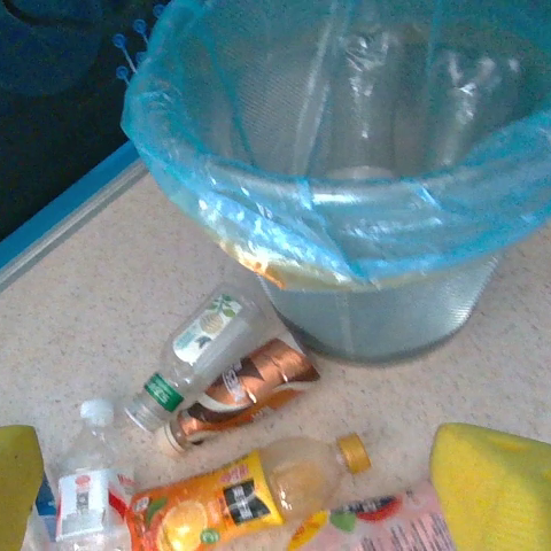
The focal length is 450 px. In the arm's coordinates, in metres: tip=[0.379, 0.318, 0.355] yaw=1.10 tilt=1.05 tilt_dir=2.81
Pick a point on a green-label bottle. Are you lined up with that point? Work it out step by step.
Green-label bottle: pixel (192, 350)
Going straight down, the gripper lands at: (328, 534)
Error right in the image ≈ -0.108 m
Error up in the image ≈ 0.157 m
Image right, in the arm's axes = (cos(yaw), sin(yaw)) = (cos(1.10), sin(1.10)) = (0.454, 0.891)
Image up, in the arm's axes = (-sin(yaw), cos(yaw)) = (-0.891, 0.454)
Move = error right * image right + error up * image up = -0.108 * (0.454, 0.891) + 0.157 * (-0.891, 0.454) = (-0.189, -0.025) m
New position = tip + move = (0.379, 0.318) + (-0.189, -0.025) = (0.190, 0.293) m
Distance to move = sqrt((-0.189)^2 + (-0.025)^2) = 0.191 m
Lined up (within 0.02 m)? 0.191 >= 0.02, so no
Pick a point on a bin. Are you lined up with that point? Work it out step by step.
Bin: pixel (375, 276)
Going straight down, the gripper lands at: (328, 534)
Error right in the image ≈ 0.051 m
Error up in the image ≈ 0.112 m
Image right, in the arm's axes = (cos(yaw), sin(yaw)) = (cos(1.10), sin(1.10)) = (0.454, 0.891)
Image up, in the arm's axes = (-sin(yaw), cos(yaw)) = (-0.891, 0.454)
Move = error right * image right + error up * image up = 0.051 * (0.454, 0.891) + 0.112 * (-0.891, 0.454) = (-0.077, 0.096) m
New position = tip + move = (0.379, 0.318) + (-0.077, 0.096) = (0.302, 0.414) m
Distance to move = sqrt((-0.077)^2 + 0.096^2) = 0.123 m
Lined up (within 0.02 m)? 0.123 >= 0.02, so no
